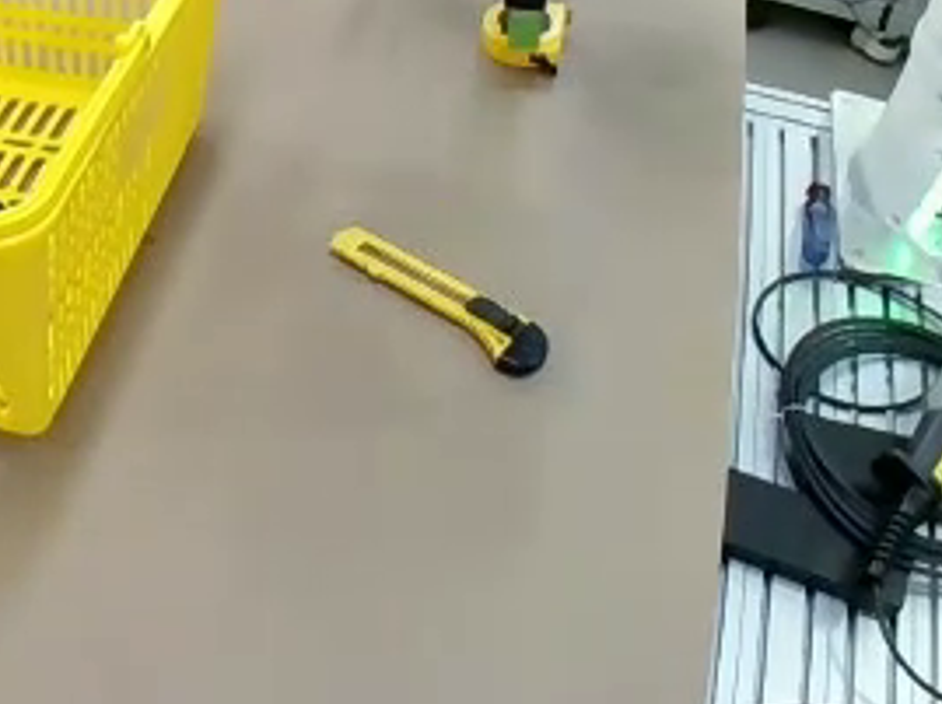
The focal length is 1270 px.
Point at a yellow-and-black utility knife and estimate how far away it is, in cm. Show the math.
Location: (509, 337)
Edge pixels: (333, 238), (544, 363)
Apparent span = √((544 − 333)² + (363 − 238)²) = 245 px
Physical span ≈ 14.6 cm
Depth = focal length × physical span / apparent span = 1270 × 14.6 / 245 = 75.7 cm
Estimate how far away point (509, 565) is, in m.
0.61
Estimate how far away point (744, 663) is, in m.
0.74
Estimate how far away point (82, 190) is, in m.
0.55
